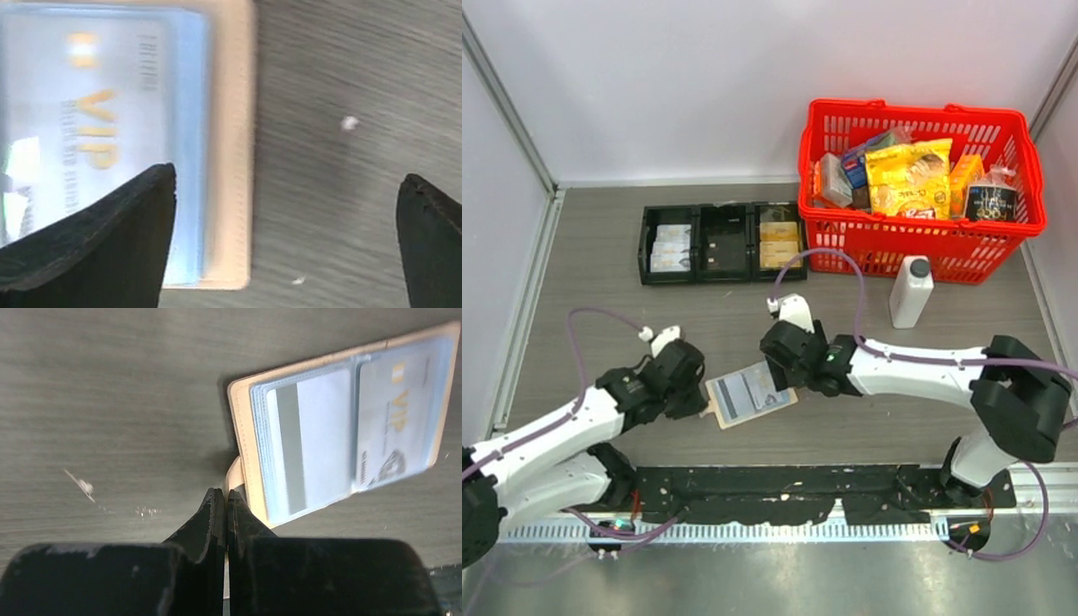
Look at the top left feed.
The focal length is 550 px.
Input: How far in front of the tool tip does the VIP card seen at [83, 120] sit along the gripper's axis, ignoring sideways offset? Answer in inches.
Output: 1.3
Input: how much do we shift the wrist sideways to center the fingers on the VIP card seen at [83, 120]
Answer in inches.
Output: left 2.6
